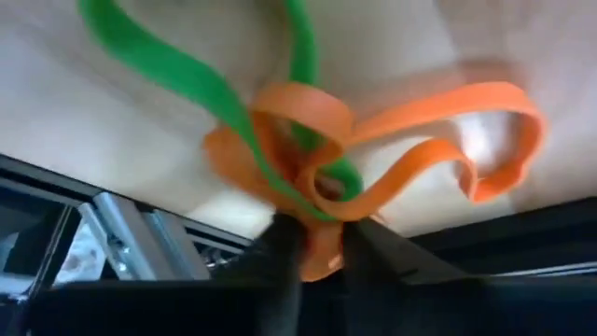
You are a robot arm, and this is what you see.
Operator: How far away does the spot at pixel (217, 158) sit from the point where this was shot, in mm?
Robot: 77
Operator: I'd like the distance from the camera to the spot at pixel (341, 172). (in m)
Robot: 0.085
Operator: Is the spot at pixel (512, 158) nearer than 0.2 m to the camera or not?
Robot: Yep.
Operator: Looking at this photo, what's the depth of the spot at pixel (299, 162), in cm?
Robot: 7.9
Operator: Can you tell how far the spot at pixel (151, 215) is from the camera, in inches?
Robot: 3.9
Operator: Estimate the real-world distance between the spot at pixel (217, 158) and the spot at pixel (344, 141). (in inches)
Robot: 1.3
